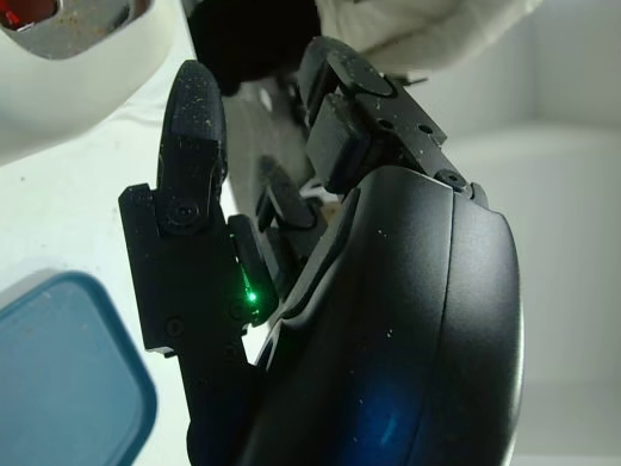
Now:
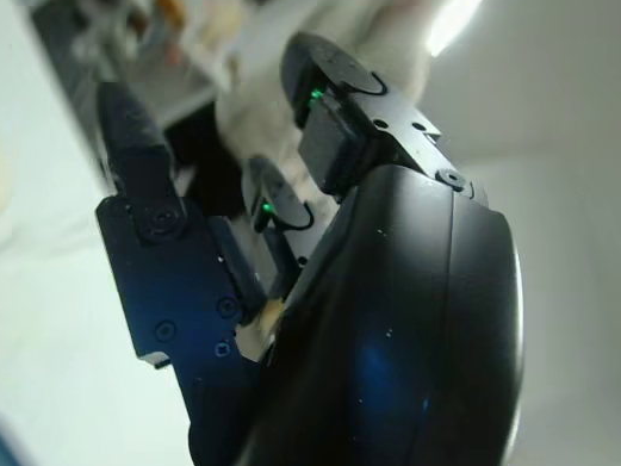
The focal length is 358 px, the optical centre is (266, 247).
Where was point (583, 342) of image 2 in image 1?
[620, 339]
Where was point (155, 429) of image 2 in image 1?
hidden
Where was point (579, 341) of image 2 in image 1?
[617, 337]
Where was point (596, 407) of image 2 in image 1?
[606, 400]
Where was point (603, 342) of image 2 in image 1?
out of view
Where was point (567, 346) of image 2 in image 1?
[602, 338]
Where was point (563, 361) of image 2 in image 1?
[591, 351]
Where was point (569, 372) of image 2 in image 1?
[592, 362]
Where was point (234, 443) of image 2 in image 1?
on the gripper
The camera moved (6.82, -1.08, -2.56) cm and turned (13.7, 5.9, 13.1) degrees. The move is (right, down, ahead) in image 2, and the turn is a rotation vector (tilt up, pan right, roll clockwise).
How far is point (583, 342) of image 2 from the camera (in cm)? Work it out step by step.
Same point in image 1: (620, 339)
Lens distortion: too large to triangulate
Depth by eye ≈ 261.3 cm
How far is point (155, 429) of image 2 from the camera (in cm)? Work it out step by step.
Same point in image 1: hidden, so can't triangulate
Depth by eye ≈ 46.5 cm
